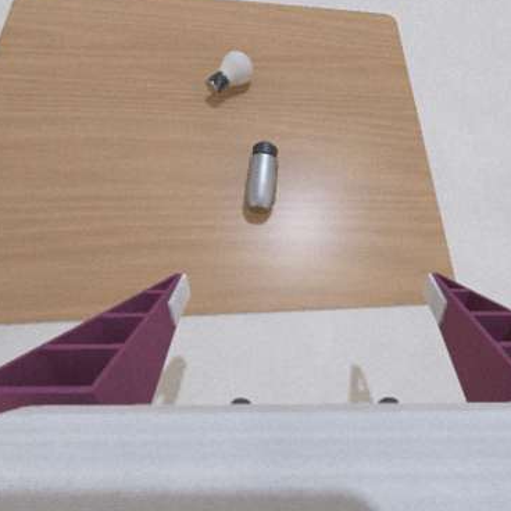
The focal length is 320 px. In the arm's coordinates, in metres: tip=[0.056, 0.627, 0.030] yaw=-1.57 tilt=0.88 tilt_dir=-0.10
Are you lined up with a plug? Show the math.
Plug: pixel (261, 178)
Spot straight below the gripper: (289, 305)
Offset right in the image: about -0.023 m
Offset up in the image: about 0.084 m
Image right, in the arm's axes = (cos(yaw), sin(yaw)) = (cos(-1.57), sin(-1.57)) = (0.001, -1.000)
Image up, in the arm's axes = (-sin(yaw), cos(yaw)) = (1.000, 0.001)
Move = offset right * image right + offset up * image up = -0.023 * (0.001, -1.000) + 0.084 * (1.000, 0.001) = (0.084, 0.023) m
New position = tip + move = (0.056, 0.627) + (0.084, 0.023) = (0.140, 0.650) m
Length of the move = sqrt(0.084^2 + 0.023^2) = 0.087 m
Lined up (within 0.02 m)? 0.087 >= 0.02, so no
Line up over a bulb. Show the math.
Bulb: pixel (231, 72)
Spot straight below the gripper: (289, 305)
Offset right in the image: about -0.051 m
Offset up in the image: about 0.180 m
Image right, in the arm's axes = (cos(yaw), sin(yaw)) = (cos(-1.57), sin(-1.57)) = (0.001, -1.000)
Image up, in the arm's axes = (-sin(yaw), cos(yaw)) = (1.000, 0.001)
Move = offset right * image right + offset up * image up = -0.051 * (0.001, -1.000) + 0.180 * (1.000, 0.001) = (0.180, 0.051) m
New position = tip + move = (0.056, 0.627) + (0.180, 0.051) = (0.236, 0.678) m
Length of the move = sqrt(0.180^2 + 0.051^2) = 0.187 m
Already lined up (within 0.02 m)? 0.187 >= 0.02, so no
